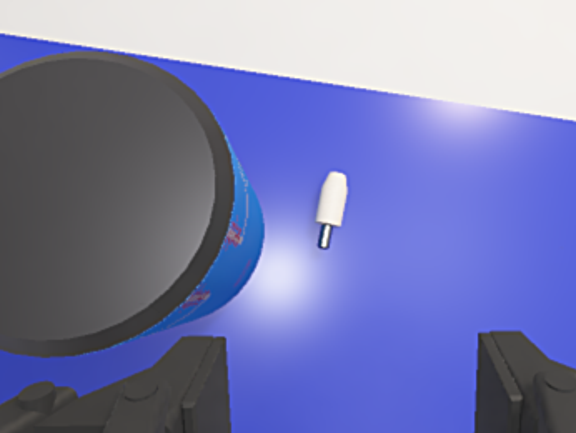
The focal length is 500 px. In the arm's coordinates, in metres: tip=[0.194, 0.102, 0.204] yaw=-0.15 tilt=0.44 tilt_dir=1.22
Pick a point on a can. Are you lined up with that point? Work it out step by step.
Can: at (79, 207)
Spot straight below the gripper: (324, 329)
Gap right in the picture ≈ -0.061 m
Gap up in the picture ≈ 0.037 m
Picture right, in the arm's axes = (cos(yaw), sin(yaw)) = (cos(-0.15), sin(-0.15)) = (0.989, -0.149)
Picture up, in the arm's axes = (-sin(yaw), cos(yaw)) = (0.149, 0.989)
Move = gap right * picture right + gap up * picture up = -0.061 * (0.989, -0.149) + 0.037 * (0.149, 0.989) = (-0.055, 0.046) m
Target = tip + move = (0.194, 0.102) + (-0.055, 0.046) = (0.139, 0.148) m
Distance to move = sqrt((-0.055)^2 + 0.046^2) = 0.072 m
Lined up (within 0.02 m)? 0.072 >= 0.02, so no
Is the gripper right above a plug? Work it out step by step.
Plug: at (330, 207)
Spot straight below the gripper: (324, 329)
Gap right in the picture ≈ 0.001 m
Gap up in the picture ≈ 0.052 m
Picture right, in the arm's axes = (cos(yaw), sin(yaw)) = (cos(-0.15), sin(-0.15)) = (0.989, -0.149)
Picture up, in the arm's axes = (-sin(yaw), cos(yaw)) = (0.149, 0.989)
Move = gap right * picture right + gap up * picture up = 0.001 * (0.989, -0.149) + 0.052 * (0.149, 0.989) = (0.009, 0.051) m
Target = tip + move = (0.194, 0.102) + (0.009, 0.051) = (0.203, 0.153) m
Distance to move = sqrt(0.009^2 + 0.051^2) = 0.052 m
Lined up (within 0.02 m)? 0.052 >= 0.02, so no
